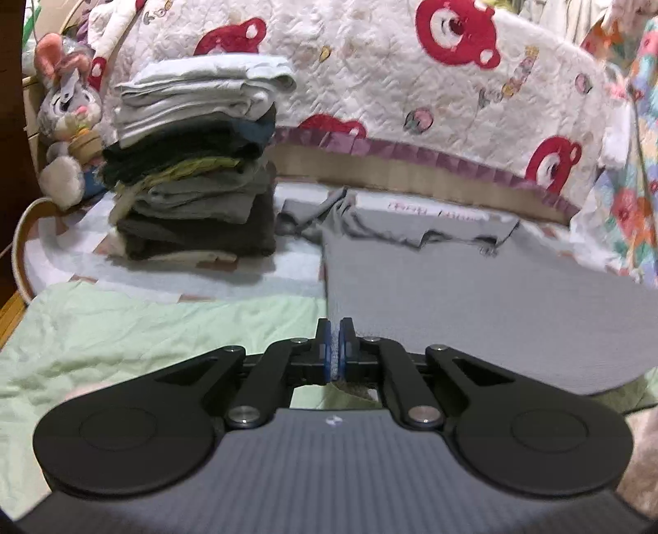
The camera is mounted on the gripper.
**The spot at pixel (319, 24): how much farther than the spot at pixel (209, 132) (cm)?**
20.3

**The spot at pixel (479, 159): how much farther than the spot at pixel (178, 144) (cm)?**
37.7

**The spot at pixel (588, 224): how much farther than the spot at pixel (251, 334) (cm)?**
35.1

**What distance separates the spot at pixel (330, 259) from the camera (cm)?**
51.2

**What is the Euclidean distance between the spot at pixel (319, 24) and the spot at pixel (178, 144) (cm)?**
45.9

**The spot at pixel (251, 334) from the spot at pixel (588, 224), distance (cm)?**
99.2

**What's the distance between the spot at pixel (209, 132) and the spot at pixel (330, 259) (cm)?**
28.0

